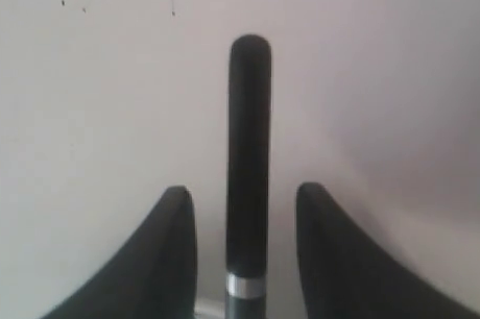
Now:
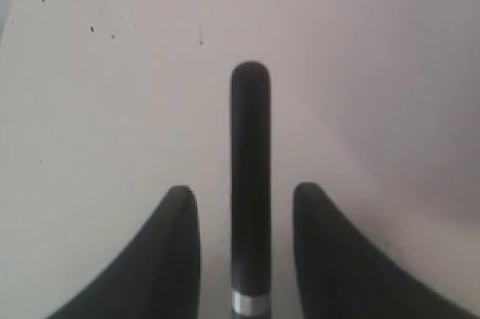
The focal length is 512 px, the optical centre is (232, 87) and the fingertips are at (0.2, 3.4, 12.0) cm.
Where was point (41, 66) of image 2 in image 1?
[11, 44]
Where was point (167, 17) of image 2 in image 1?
out of view
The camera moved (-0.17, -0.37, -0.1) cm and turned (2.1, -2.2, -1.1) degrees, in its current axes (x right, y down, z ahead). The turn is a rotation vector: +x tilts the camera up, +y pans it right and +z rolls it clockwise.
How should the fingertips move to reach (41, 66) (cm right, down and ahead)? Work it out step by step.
Same point in image 1: (11, 44)
Lens distortion: small
Corrected for the turn = (11, 44) rotated by (-2.1, 2.2, 1.1) degrees = (35, 59)
Shift in y = 59 − 66 = -7 px, too small to triangulate
Depth by eye ≈ 27.6 cm
Right of the camera = (x − centre x) × depth ÷ focal length = (41 − 232) × 27.6 ÷ 512 = -10.3 cm
Down from the camera = (y − centre y) × depth ÷ focal length = (66 − 87) × 27.6 ÷ 512 = -1.1 cm
Offset = (right, down, depth) − fingertips = (-10.3, -1.1, 27.6) − (0.2, 3.4, 12.0) = (-10.5, -4.5, 15.6) cm
Between the fingers? no
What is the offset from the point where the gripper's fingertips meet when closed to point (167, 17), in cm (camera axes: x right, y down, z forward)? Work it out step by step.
Same point in image 1: out of view, so can't triangulate
Depth by eye ≈ 19.1 cm
Right of the camera = (x − centre x) × depth ÷ focal length = (167 − 232) × 19.1 ÷ 512 = -2.4 cm
Down from the camera = (y − centre y) × depth ÷ focal length = (17 − 87) × 19.1 ÷ 512 = -2.6 cm
Offset = (right, down, depth) − fingertips = (-2.4, -2.6, 19.1) − (0.2, 3.4, 12.0) = (-2.6, -6.0, 7.1) cm
Between the fingers? no
